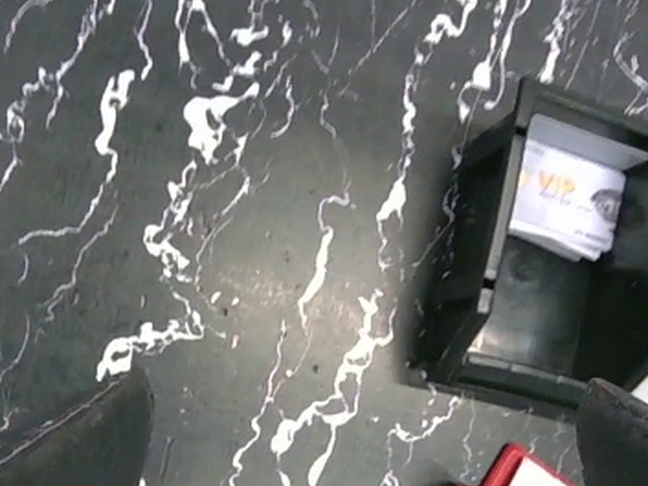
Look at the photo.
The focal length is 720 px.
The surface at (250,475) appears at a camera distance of 16.4 in.
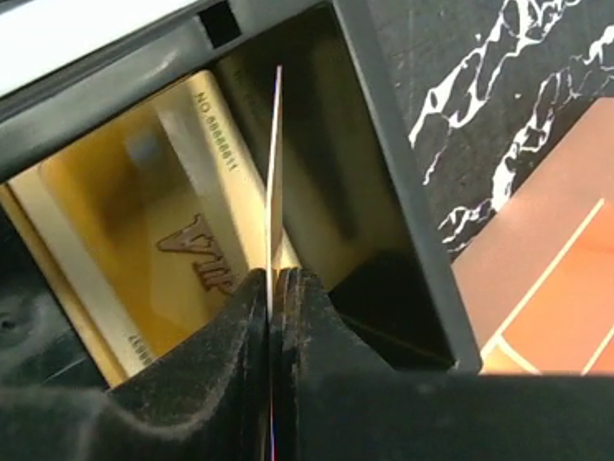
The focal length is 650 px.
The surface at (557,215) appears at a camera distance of 11.1 in.
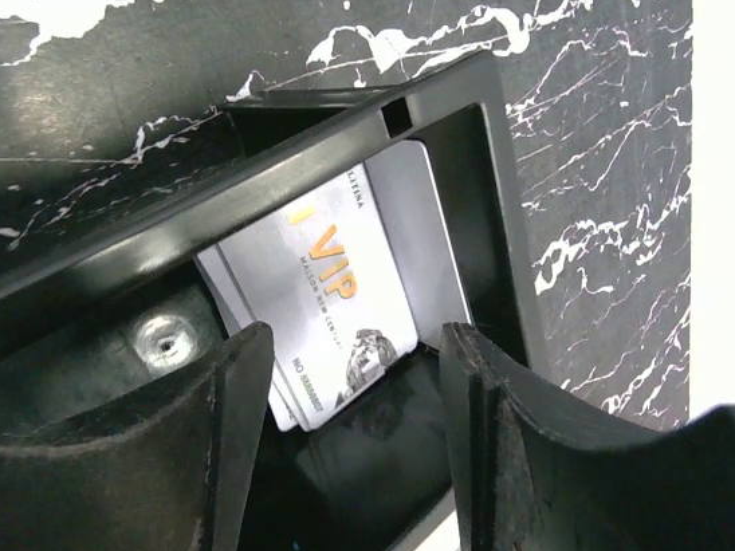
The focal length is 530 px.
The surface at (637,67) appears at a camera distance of 12.0 in.
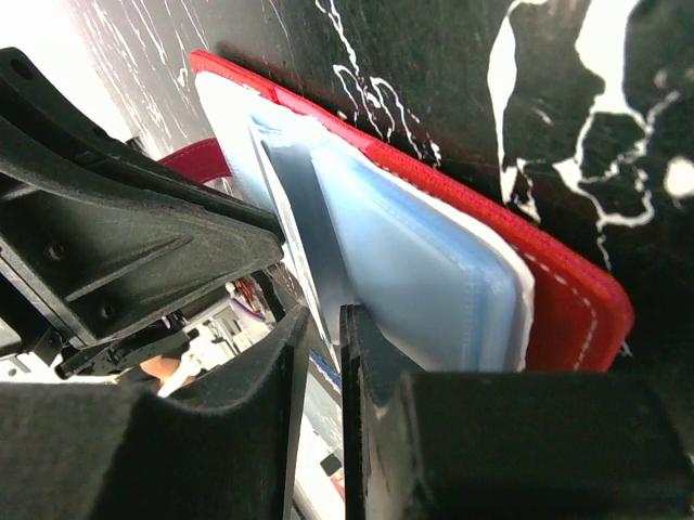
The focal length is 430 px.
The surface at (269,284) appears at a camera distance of 12.8 in.
